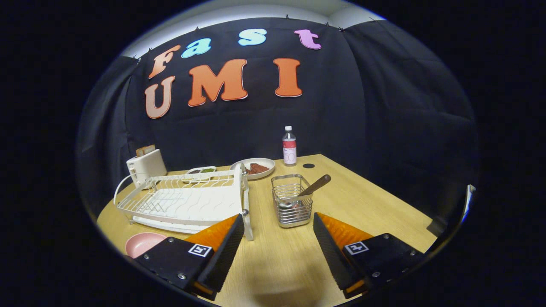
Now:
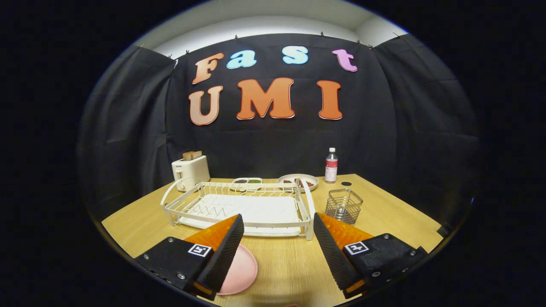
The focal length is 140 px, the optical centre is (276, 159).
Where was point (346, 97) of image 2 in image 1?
[307, 74]
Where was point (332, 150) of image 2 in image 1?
[288, 128]
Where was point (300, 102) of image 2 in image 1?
[253, 81]
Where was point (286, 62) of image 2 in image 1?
[241, 45]
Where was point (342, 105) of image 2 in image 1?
[302, 82]
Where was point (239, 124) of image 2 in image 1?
[191, 111]
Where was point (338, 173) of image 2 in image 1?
[300, 154]
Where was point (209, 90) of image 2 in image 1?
[162, 82]
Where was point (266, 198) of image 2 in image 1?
[218, 188]
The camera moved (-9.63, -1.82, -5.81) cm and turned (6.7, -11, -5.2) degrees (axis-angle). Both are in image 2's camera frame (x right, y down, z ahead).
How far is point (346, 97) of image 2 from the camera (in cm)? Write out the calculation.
In image 1: (307, 74)
Lens distortion: too large to triangulate
Depth by eye: about 72.8 cm
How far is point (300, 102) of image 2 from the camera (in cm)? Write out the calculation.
In image 1: (253, 81)
Lens distortion: too large to triangulate
Depth by eye: about 76.1 cm
